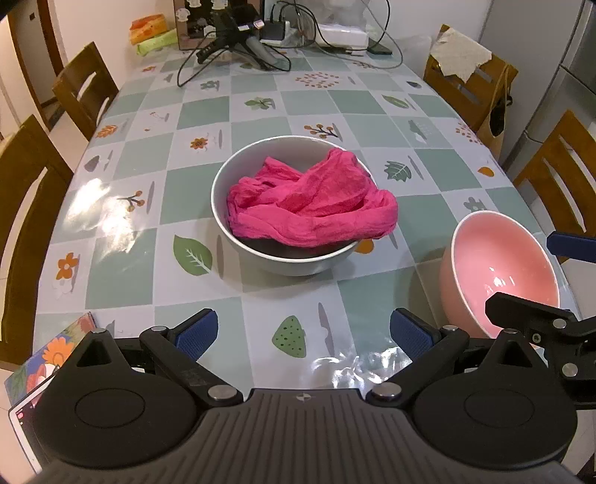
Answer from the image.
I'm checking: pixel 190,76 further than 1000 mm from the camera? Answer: nope
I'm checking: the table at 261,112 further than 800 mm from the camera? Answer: nope
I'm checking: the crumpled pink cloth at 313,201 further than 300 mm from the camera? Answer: nope
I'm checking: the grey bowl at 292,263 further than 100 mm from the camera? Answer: yep
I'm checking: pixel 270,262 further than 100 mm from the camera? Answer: yep
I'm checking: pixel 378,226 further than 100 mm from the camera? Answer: yep
